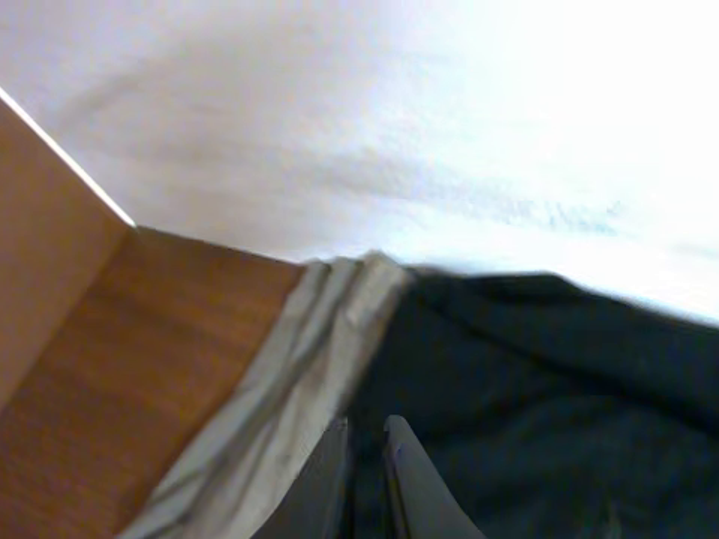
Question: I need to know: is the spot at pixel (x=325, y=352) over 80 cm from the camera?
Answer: no

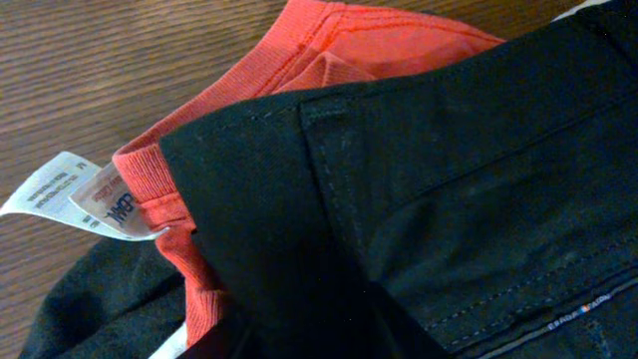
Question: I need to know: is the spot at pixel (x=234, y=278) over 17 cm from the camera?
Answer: no

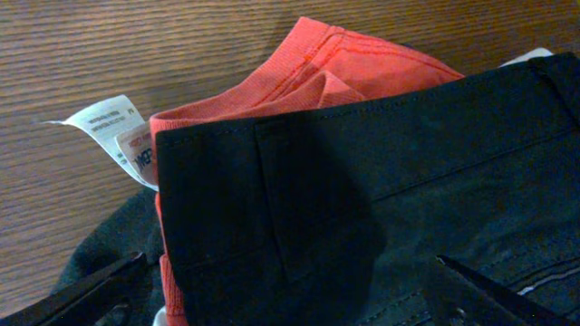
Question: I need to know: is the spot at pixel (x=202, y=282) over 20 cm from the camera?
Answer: no

